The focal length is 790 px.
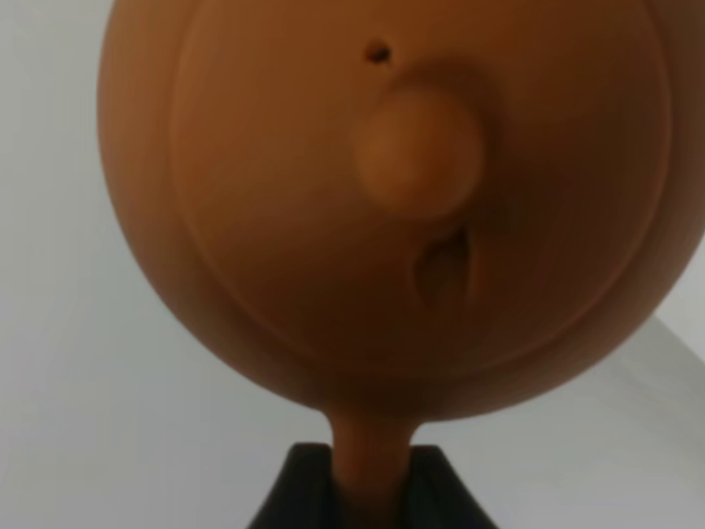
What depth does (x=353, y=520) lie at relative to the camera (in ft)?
0.34

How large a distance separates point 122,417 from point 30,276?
3.14 inches

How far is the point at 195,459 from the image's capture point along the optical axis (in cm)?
39.1

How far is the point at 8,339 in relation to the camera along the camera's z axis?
1.210ft

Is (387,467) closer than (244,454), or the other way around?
(387,467)

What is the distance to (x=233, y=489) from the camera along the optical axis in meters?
0.40

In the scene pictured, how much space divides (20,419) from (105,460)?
0.145ft

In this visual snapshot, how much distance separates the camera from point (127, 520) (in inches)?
15.34

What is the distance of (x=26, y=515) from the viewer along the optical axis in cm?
37.8

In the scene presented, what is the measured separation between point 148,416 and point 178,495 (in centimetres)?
4.5

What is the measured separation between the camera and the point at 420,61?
0.274 ft

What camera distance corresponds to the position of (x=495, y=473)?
0.38 metres

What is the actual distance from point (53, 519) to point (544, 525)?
0.780 feet

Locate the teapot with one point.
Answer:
(384, 186)

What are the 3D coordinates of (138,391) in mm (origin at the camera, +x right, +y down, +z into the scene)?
(-103, 61, 379)

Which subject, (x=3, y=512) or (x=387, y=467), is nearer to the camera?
(x=387, y=467)

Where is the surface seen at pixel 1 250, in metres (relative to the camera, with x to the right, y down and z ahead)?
(-0.159, -0.006, 0.359)
